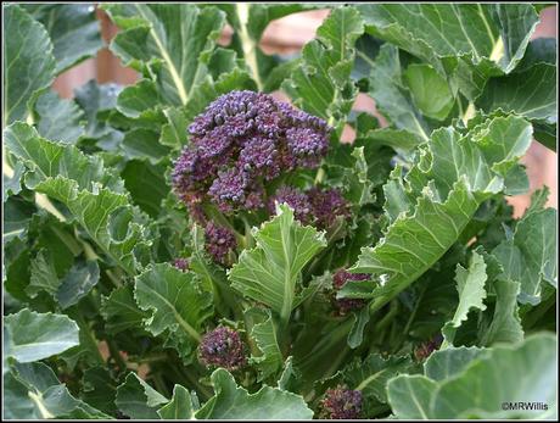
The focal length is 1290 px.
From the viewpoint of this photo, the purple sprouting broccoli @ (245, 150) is 806 mm away.
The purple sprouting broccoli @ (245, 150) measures 101 mm across.
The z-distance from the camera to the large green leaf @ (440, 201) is 760 mm.
